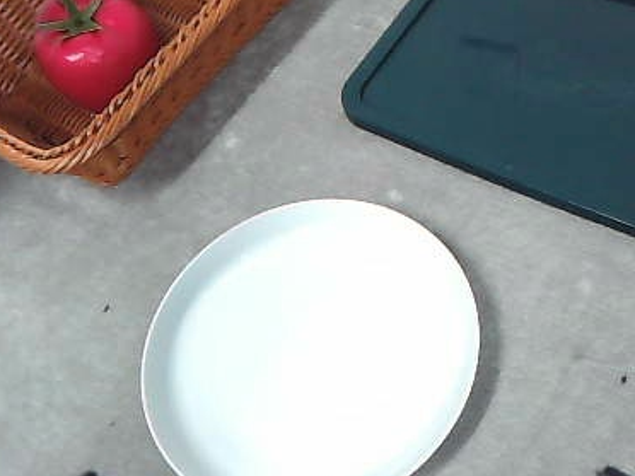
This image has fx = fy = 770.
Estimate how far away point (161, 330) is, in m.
0.436
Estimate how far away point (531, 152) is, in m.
0.445
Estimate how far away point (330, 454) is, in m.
0.391
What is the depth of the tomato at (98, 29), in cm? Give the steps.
True span ~ 7.1 cm
Edge pixels: (49, 79), (128, 0)
Span in pixels = sqrt((128 - 49)**2 + (79 - 0)**2) = 112 px
Distance = focal length * true span / span in pixels = 770 * 7.1 / 112 = 48.8 cm
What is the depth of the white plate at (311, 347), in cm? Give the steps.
True span ~ 18.4 cm
Edge pixels: (154, 437), (467, 280)
Span in pixels = sqrt((467 - 154)**2 + (437 - 280)**2) = 350 px
Distance = focal length * true span / span in pixels = 770 * 18.4 / 350 = 40.5 cm
